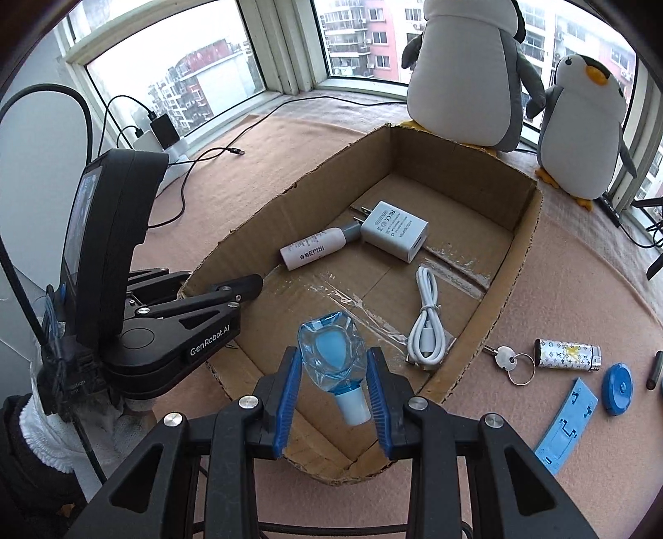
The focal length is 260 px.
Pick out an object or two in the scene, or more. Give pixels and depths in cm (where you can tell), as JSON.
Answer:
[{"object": "single cardboard box", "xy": [514, 274], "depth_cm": 12.7}, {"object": "ring", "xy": [508, 359]}, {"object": "tan felt-covered counter", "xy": [580, 299]}]

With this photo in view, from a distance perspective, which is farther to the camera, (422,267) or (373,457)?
(422,267)

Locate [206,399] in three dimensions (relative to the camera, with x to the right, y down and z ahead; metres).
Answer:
(-0.105, 0.093, 0.181)

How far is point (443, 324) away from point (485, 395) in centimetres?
6.4

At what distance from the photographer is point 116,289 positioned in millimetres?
73

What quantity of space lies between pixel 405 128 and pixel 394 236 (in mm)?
126

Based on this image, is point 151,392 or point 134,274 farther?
point 134,274

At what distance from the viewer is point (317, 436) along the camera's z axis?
0.148 m

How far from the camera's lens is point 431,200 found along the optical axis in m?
0.238

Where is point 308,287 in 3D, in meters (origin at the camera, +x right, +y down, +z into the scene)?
(-0.020, 0.000, 0.210)

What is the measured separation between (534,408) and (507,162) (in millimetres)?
319

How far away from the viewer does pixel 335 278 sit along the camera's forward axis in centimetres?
21.1

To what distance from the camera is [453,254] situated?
202mm

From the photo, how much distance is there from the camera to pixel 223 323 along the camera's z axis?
0.422 feet

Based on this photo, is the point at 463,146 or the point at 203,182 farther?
the point at 203,182

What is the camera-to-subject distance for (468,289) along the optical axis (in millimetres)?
185

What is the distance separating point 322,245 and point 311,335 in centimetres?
10.9

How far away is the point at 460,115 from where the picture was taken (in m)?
0.249
